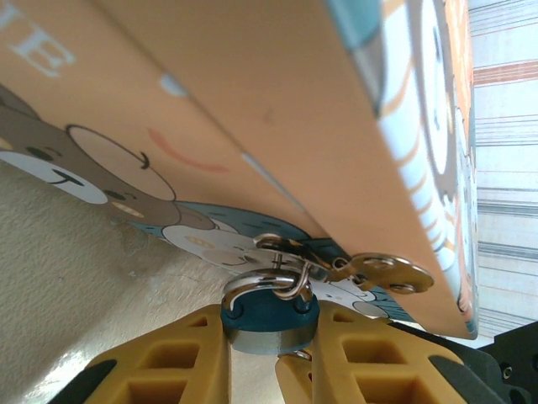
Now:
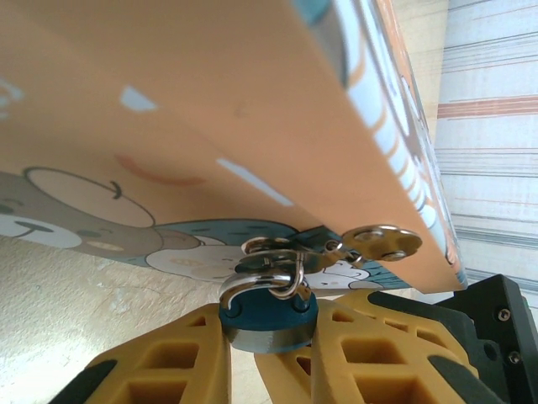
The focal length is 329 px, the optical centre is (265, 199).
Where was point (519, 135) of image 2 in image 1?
out of view
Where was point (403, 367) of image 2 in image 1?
on the gripper
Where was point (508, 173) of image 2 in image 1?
[537, 141]
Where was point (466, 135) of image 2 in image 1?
[489, 104]
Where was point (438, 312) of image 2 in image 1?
moved
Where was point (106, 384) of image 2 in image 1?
on the gripper
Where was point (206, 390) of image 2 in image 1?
on the gripper
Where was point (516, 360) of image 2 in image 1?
out of view
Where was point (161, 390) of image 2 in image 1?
on the gripper
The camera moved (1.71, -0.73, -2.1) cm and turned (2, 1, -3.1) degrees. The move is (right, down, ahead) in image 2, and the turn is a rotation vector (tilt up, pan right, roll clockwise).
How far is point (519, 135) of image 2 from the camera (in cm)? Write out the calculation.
In image 1: out of view, so can't triangulate
Depth by eye ~ 54.6 cm
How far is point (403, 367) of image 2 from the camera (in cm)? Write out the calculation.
In image 1: it moves with the camera, so can't triangulate
Depth by eye ~ 6.0 cm
